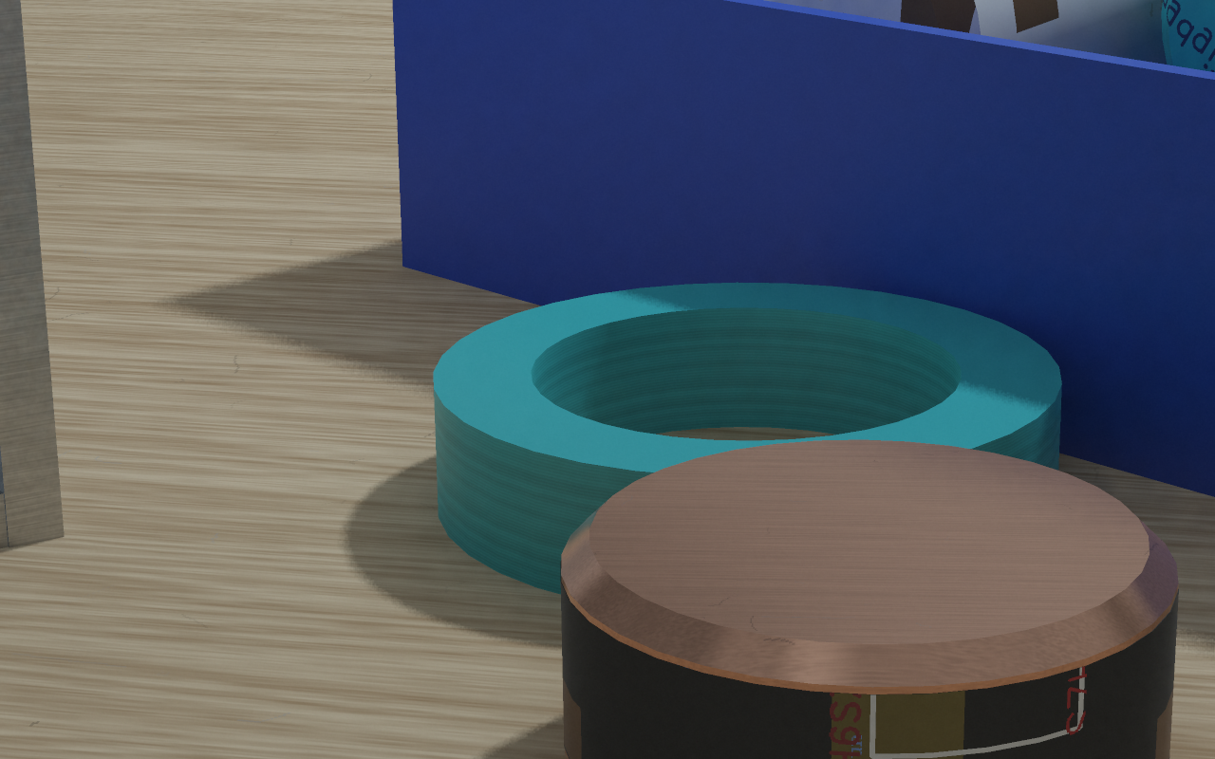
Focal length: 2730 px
Pixel <306, 462> and the can at <867, 611> sit about 184 millimetres from each other.
Depth comparison of the can at <867, 611> and pixel <306, 462>: the farther is pixel <306, 462>.
The distance separating pixel <1091, 138> and pixel <1160, 56> is roughly 144 millimetres.
The real-world distance between pixel <766, 210> and pixel <342, 335> is approximately 100 millimetres.
